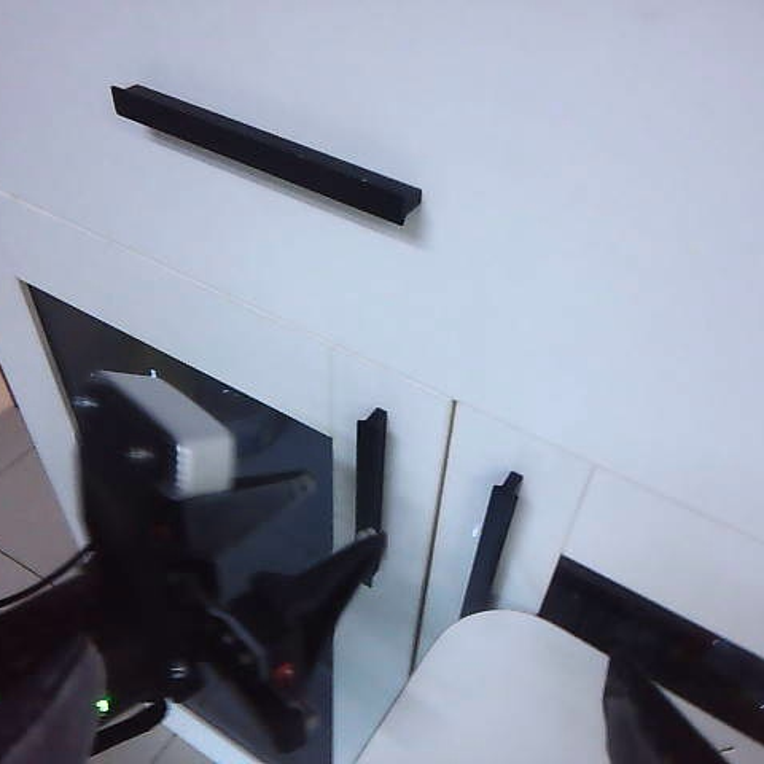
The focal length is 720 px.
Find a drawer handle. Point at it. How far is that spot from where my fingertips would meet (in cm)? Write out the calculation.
Where the fingertips would meet: pixel (350, 661), depth ~ 9.6 cm
Drawer handle: pixel (385, 198), depth ~ 27.0 cm
Ahead = object depth - fingertip depth = 27.0 - 9.6 = 17.4 cm
Right of the fingertips ~ -0.3 cm
Down from the fingertips ~ -10.5 cm
Distance = sqrt(ahead**2 + right**2 + down**2) = sqrt(17.4**2 + (-0.3)**2 + (-10.5)**2) = 20.3 cm
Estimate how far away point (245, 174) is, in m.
0.319
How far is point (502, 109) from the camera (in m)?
0.239
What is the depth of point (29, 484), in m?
1.379
